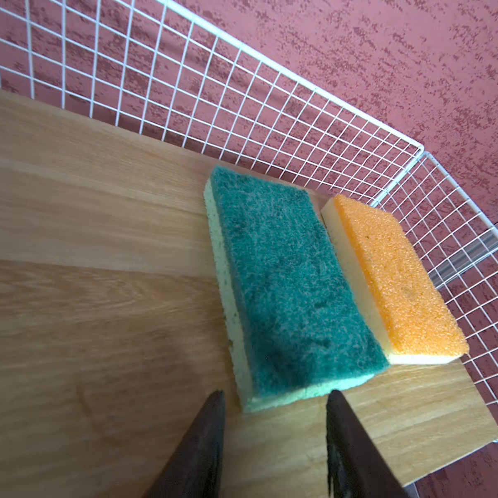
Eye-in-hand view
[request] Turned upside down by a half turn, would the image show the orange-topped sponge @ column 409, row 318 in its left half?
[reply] yes
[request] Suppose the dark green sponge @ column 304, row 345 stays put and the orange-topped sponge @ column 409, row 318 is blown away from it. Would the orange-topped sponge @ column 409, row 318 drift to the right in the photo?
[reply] yes
